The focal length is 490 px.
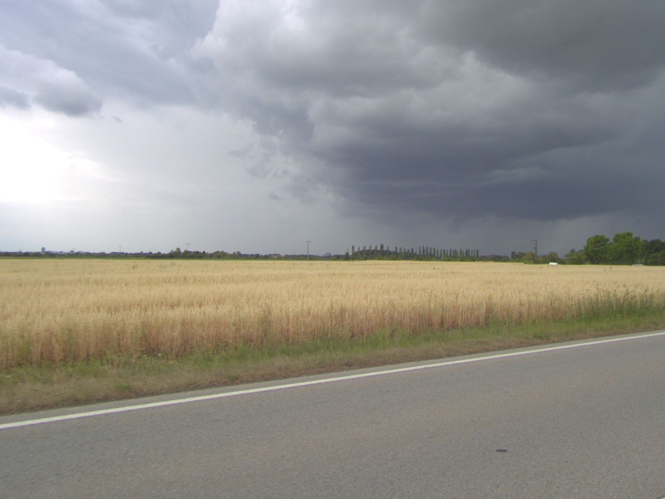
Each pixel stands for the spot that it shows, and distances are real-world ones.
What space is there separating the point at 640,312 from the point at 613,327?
2594 mm

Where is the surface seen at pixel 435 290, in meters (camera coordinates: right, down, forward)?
(2.29, 0.89, 11.16)

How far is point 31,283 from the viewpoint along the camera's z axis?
10.3 meters

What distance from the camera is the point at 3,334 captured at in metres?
6.20

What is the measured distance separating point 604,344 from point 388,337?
389cm

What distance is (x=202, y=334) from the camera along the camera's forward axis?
7614mm

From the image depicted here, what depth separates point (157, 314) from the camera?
23.4 ft

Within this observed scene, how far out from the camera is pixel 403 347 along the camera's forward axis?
799 cm

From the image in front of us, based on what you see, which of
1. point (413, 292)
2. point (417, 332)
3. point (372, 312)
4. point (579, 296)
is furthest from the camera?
point (579, 296)

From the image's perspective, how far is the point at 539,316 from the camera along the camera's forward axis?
11527mm

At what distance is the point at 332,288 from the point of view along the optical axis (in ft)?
36.6

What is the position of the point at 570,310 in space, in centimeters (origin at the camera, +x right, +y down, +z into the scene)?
(615, 152, 1313)

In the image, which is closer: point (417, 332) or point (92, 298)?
point (92, 298)

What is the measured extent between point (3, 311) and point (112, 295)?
1.67m

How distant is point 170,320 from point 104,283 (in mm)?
4426

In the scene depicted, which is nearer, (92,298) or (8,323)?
(8,323)

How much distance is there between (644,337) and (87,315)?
33.0ft

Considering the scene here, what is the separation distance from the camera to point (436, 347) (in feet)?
26.7

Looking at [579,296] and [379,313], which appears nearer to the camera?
[379,313]

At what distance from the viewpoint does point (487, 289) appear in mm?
12806

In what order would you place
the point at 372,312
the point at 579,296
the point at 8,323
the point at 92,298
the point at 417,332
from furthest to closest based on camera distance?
1. the point at 579,296
2. the point at 372,312
3. the point at 417,332
4. the point at 92,298
5. the point at 8,323

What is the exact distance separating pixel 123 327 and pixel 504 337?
6679mm

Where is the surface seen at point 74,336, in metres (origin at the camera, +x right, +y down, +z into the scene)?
(-3.61, 1.17, 6.59)
